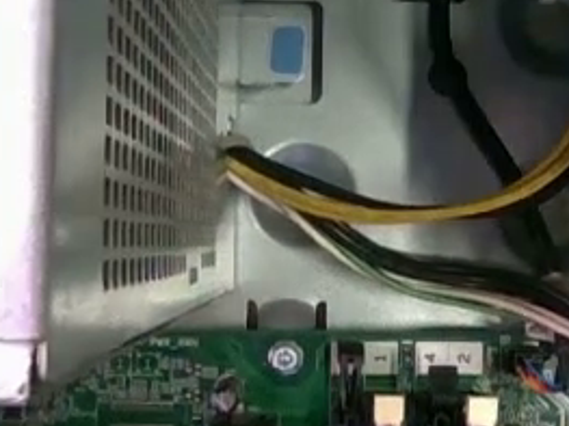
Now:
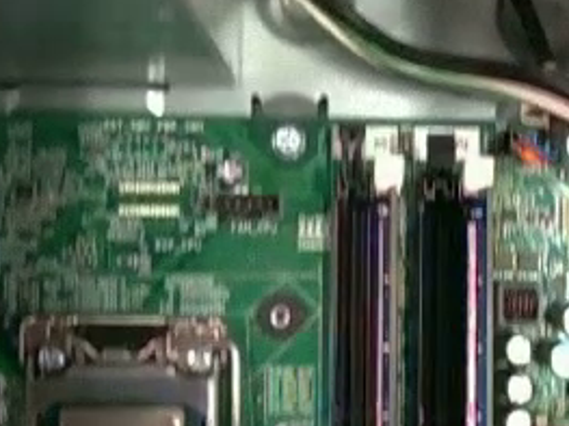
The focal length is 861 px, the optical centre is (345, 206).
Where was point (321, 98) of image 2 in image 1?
[319, 304]
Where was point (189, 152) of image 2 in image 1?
[183, 369]
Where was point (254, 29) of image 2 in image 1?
[249, 231]
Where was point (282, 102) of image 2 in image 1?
[278, 310]
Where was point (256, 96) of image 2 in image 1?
[252, 303]
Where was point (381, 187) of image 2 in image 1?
[381, 422]
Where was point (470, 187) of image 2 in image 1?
[473, 423]
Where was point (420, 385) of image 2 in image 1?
out of view
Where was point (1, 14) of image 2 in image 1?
out of view
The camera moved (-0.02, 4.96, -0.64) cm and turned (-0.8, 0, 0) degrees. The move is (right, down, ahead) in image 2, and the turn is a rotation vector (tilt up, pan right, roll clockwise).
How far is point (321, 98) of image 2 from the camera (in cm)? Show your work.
Same point in image 1: (319, 304)
Lens distortion: small
Corrected for the turn = (319, 304) rotated by (0.8, 0, 0) degrees = (319, 292)
Disparity in y = 292 - 98 = 194 px
Pixels from centre = 292 - 206 = 86 px
Depth = (focal length * move down - pixels from centre * move ahead) / disparity = (861 * 4.96 - 86 * (-0.64)) / 194 = (4270.56 - (-55.04)) / 194 = 4325.6 / 194 = 22.3 cm
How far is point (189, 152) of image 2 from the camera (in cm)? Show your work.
Same point in image 1: (183, 369)
Lens distortion: small
Corrected for the turn = (183, 369) rotated by (0.8, 0, 0) degrees = (183, 357)
Disparity in y = 357 - 152 = 205 px
Pixels from centre = 357 - 206 = 151 px
Depth = (focal length * move down - pixels from centre * move ahead) / disparity = (861 * 4.96 - 151 * (-0.64)) / 205 = (4270.56 - (-96.64)) / 205 = 4367.2 / 205 = 21.3 cm
